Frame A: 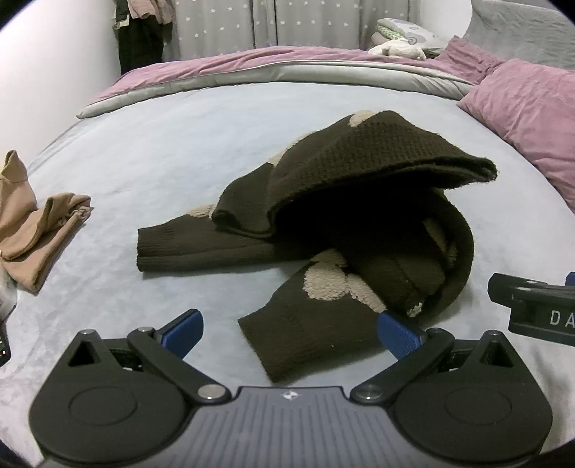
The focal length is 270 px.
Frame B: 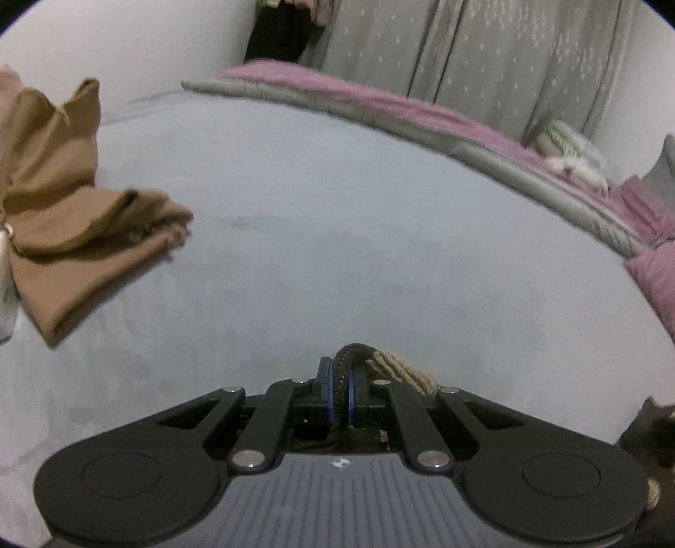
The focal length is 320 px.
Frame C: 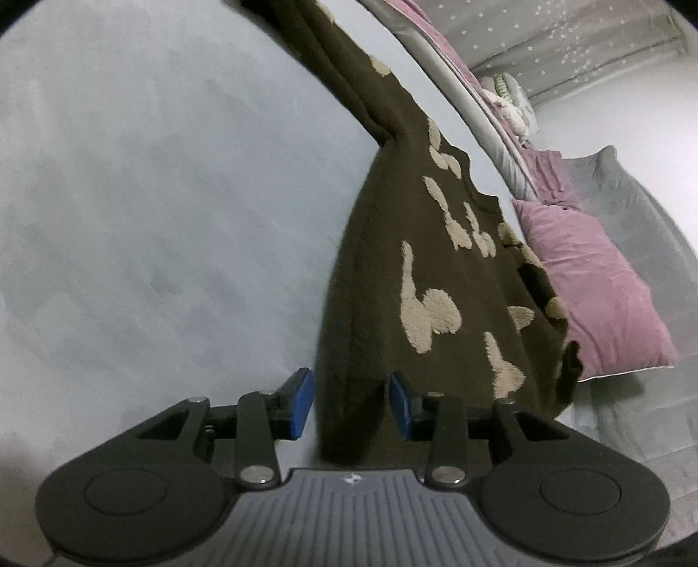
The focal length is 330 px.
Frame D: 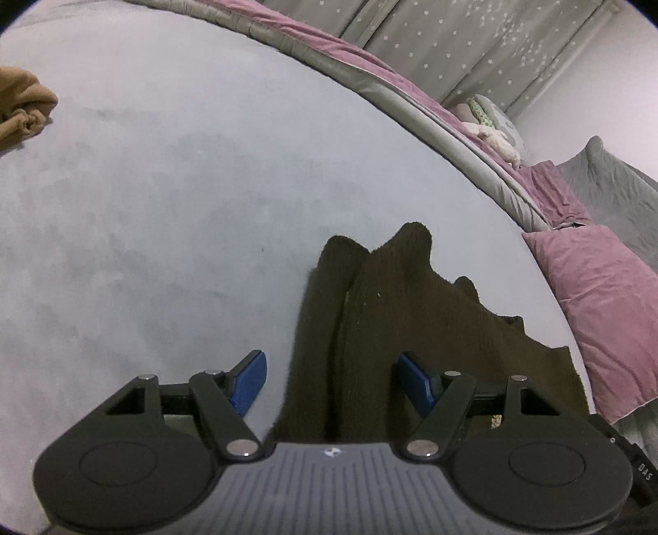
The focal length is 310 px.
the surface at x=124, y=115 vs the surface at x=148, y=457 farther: the surface at x=124, y=115
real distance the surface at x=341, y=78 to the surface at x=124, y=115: 68 cm
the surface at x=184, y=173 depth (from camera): 21 cm
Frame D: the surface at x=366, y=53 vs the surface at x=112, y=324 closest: the surface at x=112, y=324
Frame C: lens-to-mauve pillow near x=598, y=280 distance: 69 cm
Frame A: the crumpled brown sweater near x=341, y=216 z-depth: 25 cm
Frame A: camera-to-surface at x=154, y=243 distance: 28 cm
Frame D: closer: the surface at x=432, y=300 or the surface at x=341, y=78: the surface at x=432, y=300
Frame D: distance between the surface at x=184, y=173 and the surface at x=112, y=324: 14 cm
